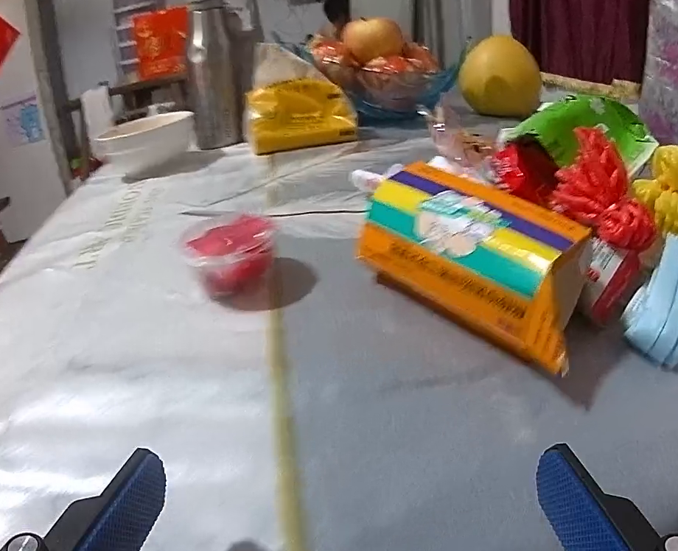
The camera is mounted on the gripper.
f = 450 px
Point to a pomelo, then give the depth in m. (499, 76), 0.591 m
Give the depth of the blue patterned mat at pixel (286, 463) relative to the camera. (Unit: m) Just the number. no blue patterned mat visible
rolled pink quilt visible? nope
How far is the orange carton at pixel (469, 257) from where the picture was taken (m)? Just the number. 0.181
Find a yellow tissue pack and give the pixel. (300, 117)
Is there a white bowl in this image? yep
